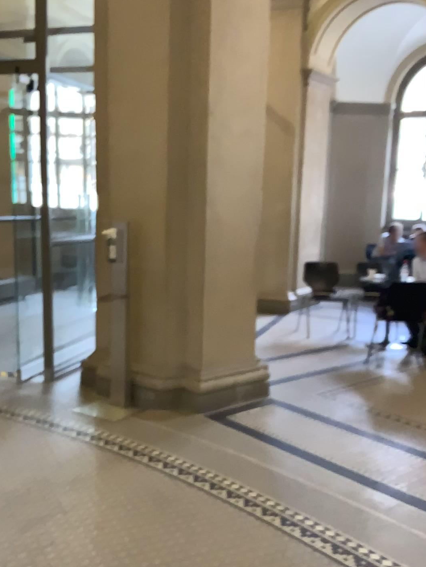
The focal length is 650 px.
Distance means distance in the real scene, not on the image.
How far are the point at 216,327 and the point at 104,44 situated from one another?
2.18 metres

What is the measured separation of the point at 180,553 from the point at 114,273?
2.48 m

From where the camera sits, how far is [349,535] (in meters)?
2.95

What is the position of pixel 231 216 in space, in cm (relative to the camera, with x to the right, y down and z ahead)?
(13, -48, 467)

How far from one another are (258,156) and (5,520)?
3.03m

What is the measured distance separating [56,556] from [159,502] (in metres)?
0.65

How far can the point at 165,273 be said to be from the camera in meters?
4.66

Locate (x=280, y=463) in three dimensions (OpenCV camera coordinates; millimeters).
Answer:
(389, 1046, 3746)

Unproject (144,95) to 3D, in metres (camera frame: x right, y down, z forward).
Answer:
(-0.48, -1.30, 4.56)

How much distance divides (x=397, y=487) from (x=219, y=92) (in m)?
2.78

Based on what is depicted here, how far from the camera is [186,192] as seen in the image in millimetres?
4567

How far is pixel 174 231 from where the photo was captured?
15.1 ft

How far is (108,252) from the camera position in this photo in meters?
4.86

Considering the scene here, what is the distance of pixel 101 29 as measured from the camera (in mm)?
4699

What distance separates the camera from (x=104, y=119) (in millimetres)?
4807

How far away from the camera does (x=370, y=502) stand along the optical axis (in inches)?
129

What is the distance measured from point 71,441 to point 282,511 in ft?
4.79

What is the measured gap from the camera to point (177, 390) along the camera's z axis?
4.69 m
